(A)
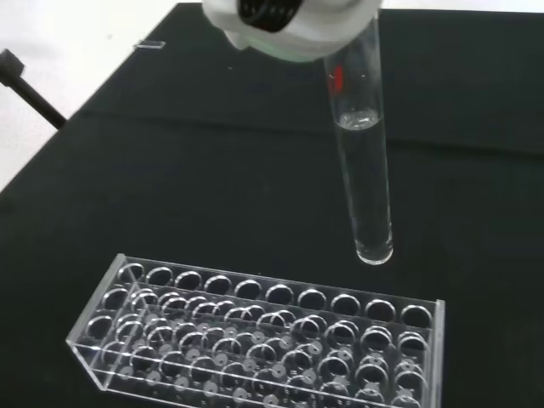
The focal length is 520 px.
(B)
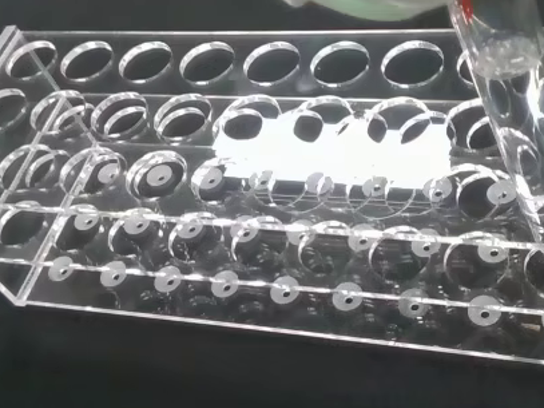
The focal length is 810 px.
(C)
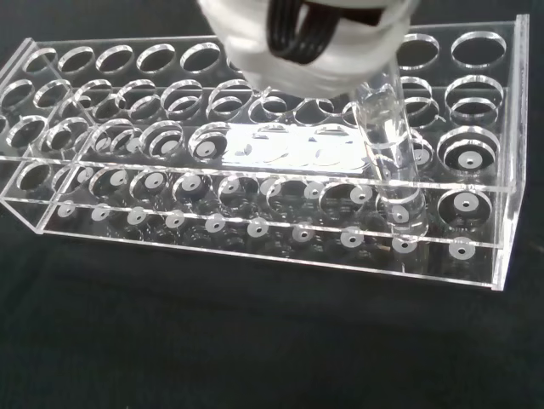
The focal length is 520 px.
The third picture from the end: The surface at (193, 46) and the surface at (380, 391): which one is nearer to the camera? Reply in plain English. Looks like the surface at (380, 391).
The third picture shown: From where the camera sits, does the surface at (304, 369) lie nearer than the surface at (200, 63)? Yes
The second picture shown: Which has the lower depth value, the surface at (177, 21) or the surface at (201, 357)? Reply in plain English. That would be the surface at (201, 357).
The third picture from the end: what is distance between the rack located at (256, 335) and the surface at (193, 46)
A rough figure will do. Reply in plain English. Just about 54 cm.
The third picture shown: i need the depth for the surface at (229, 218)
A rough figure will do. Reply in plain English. It's about 26 cm away.
